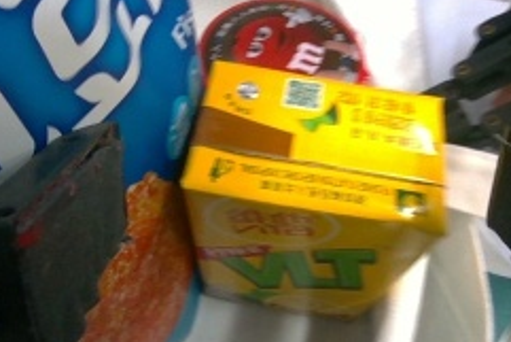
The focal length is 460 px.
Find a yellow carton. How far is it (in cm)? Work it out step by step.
Position in the image: (312, 181)
Edges: (186, 173), (443, 217)
Size in the image = sqrt((443 - 186)^2 + (217 - 173)^2) = 261 px
Actual size: about 6.1 cm
Distance = focal length * actual size / size in the image = 460 * 6.1 / 261 = 10.8 cm
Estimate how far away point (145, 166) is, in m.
0.11
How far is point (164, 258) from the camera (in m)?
0.13
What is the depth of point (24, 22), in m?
0.07
